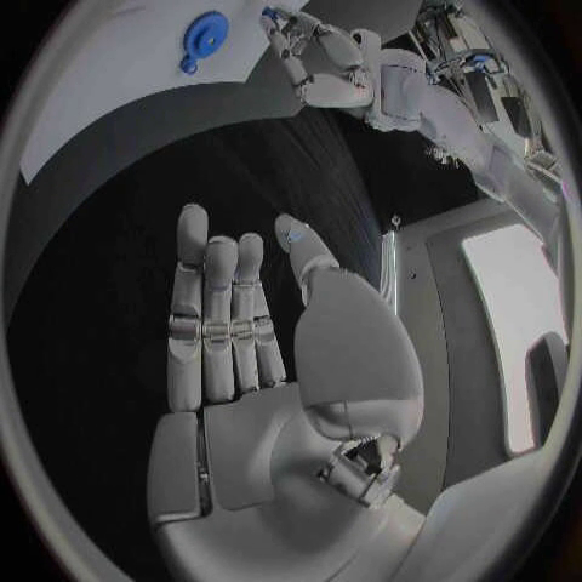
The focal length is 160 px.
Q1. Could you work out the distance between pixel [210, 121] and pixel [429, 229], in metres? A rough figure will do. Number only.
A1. 3.49

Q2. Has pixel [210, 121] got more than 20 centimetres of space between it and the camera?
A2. yes

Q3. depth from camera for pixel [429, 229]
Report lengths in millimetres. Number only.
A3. 2232

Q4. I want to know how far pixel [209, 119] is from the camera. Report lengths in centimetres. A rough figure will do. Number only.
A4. 26

